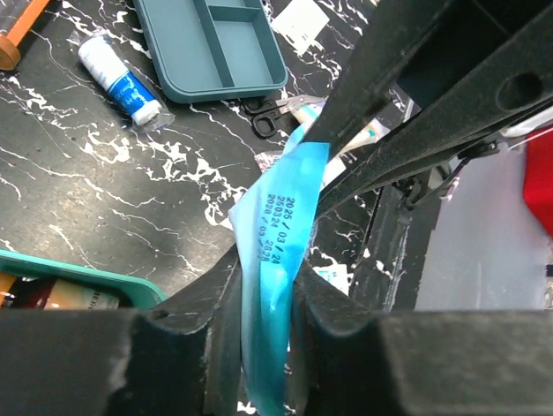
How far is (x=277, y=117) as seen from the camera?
440 mm

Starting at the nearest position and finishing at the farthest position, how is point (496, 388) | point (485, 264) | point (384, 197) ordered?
point (496, 388)
point (384, 197)
point (485, 264)

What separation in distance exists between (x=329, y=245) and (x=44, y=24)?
0.38 metres

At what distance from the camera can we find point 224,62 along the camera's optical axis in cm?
38.8

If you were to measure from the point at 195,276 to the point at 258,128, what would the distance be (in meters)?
0.19

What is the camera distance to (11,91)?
0.29 meters

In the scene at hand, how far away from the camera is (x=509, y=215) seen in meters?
0.72

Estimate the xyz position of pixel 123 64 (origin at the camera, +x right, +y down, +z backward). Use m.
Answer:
(-0.145, -0.137, -0.324)

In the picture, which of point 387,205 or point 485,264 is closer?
point 387,205

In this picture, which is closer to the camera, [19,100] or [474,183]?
[19,100]

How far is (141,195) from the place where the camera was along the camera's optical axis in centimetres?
33.4

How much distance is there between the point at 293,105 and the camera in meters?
0.46

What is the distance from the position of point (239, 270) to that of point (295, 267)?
0.063 ft

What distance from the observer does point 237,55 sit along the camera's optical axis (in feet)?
1.40

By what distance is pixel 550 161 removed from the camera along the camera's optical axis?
0.77 meters

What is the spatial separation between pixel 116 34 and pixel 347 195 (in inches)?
13.75

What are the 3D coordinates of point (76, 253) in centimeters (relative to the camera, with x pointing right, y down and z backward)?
(-17.4, 4.0, -29.4)

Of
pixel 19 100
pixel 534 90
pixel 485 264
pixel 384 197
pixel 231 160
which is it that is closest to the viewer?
pixel 534 90

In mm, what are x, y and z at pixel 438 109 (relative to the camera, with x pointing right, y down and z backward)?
(44, -27, -94)

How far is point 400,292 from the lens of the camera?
49.9 cm

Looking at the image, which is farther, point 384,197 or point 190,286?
point 384,197

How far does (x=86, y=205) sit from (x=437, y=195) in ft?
1.75

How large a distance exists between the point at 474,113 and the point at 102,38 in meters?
0.34
